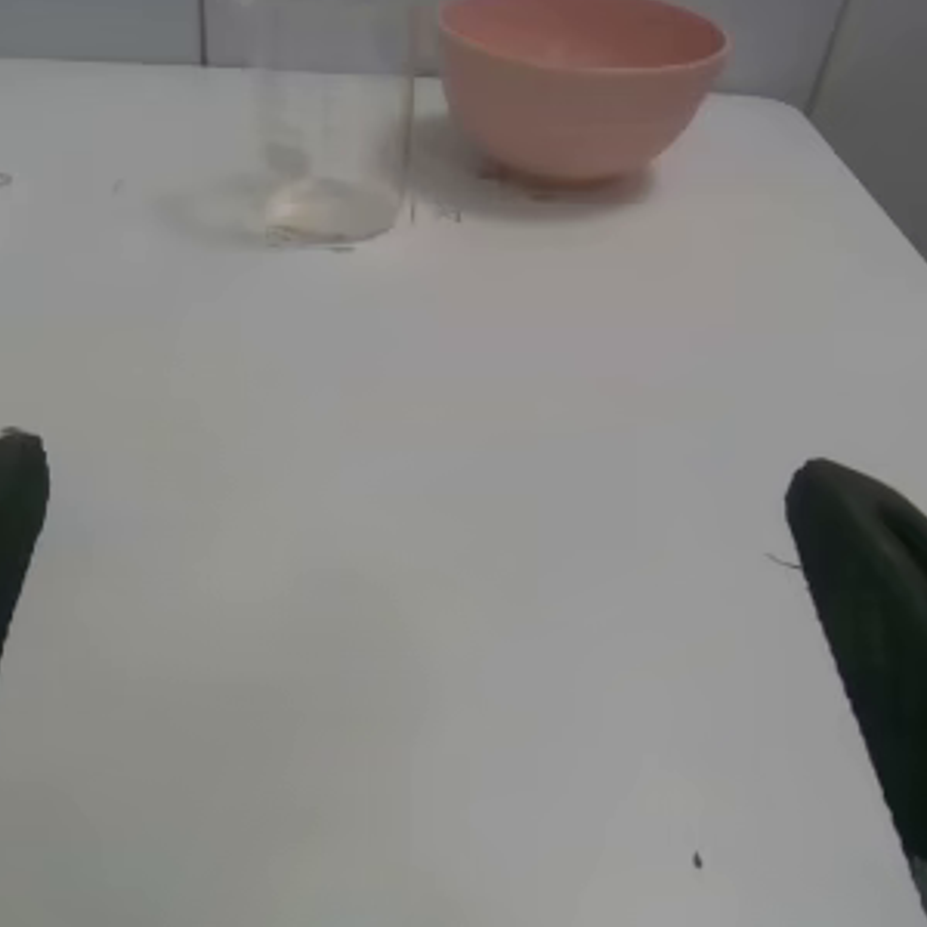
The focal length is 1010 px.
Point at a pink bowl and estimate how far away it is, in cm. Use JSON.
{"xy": [619, 38], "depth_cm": 56.1}
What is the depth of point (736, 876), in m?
0.239
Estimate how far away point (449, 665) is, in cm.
28.6
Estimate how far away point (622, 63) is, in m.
0.561
